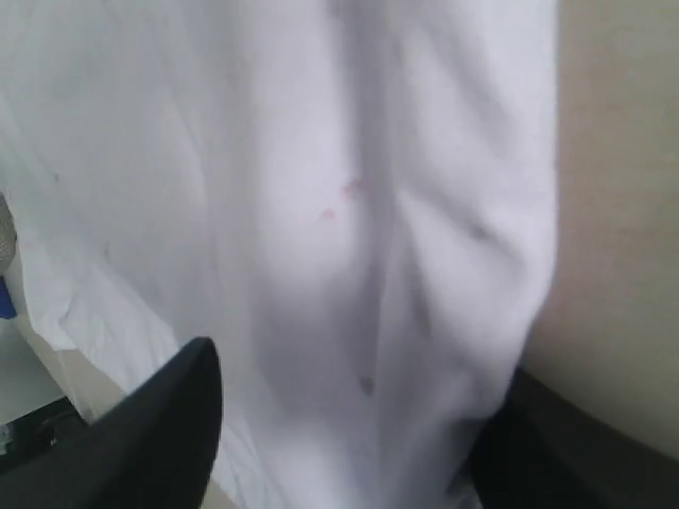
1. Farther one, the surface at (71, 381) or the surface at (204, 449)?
surface at (71, 381)
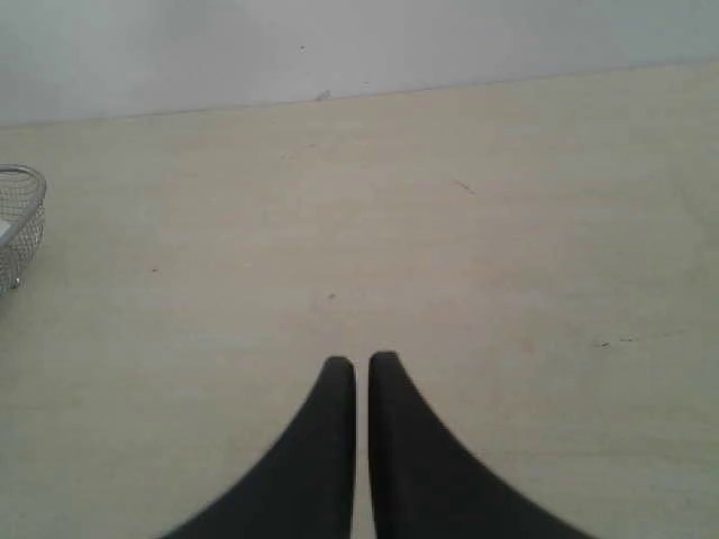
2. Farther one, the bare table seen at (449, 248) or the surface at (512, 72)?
surface at (512, 72)
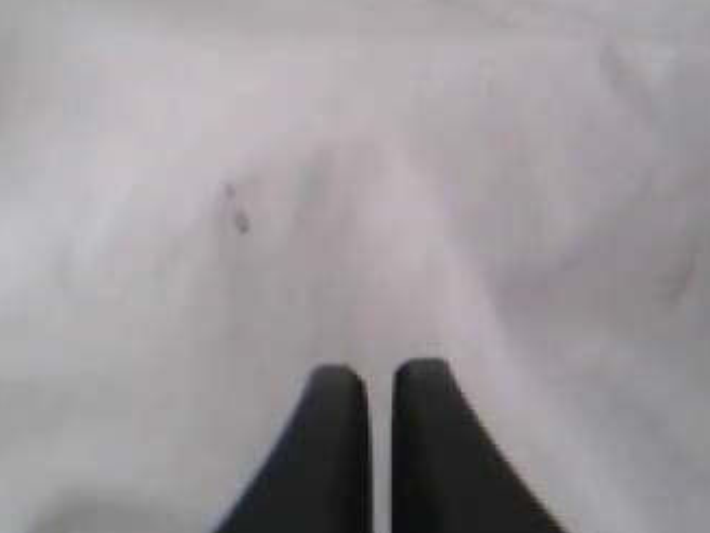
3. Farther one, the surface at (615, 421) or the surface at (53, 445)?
surface at (53, 445)
